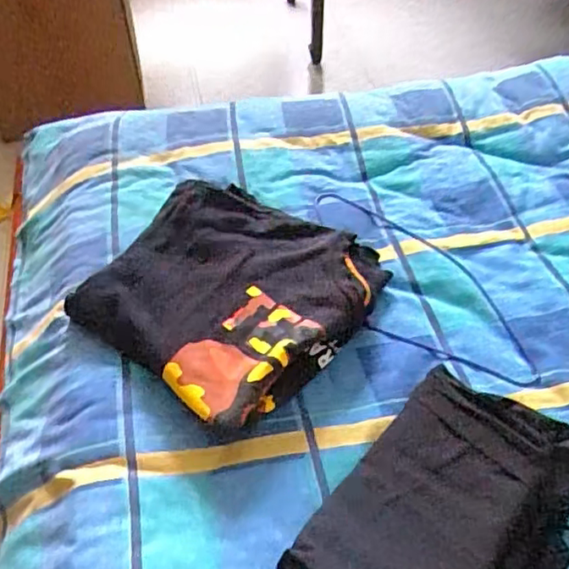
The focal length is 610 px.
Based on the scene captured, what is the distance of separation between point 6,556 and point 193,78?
1.740 m

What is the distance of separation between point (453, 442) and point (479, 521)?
0.079m

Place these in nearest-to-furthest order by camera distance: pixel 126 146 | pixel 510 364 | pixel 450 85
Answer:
pixel 510 364
pixel 126 146
pixel 450 85

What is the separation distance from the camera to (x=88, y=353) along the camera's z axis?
69.6 centimetres

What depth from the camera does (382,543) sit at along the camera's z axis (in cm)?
54.0

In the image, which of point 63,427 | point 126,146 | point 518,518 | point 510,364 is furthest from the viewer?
point 126,146

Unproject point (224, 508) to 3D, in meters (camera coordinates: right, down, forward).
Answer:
(-0.059, 0.220, 0.594)

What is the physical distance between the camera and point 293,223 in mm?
795

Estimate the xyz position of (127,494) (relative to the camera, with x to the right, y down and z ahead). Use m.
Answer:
(-0.151, 0.202, 0.581)

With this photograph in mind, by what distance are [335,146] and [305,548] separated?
63.4 cm

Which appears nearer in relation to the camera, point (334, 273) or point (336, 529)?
point (336, 529)

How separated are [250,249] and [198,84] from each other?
1480 millimetres

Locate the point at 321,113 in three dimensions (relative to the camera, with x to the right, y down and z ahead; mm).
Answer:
(61, -283, 998)

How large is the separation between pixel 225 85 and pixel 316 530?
5.759 feet

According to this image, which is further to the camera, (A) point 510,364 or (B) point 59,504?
(A) point 510,364

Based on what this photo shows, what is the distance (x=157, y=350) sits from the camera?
2.220 ft

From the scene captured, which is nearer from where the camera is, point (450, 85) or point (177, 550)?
point (177, 550)

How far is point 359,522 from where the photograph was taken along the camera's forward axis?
55.4cm

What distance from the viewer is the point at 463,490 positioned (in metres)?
0.567

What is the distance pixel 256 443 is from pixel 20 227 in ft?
1.794

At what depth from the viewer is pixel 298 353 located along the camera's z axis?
0.679 metres

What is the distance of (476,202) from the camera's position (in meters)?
0.910

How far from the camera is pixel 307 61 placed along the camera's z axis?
2182 millimetres
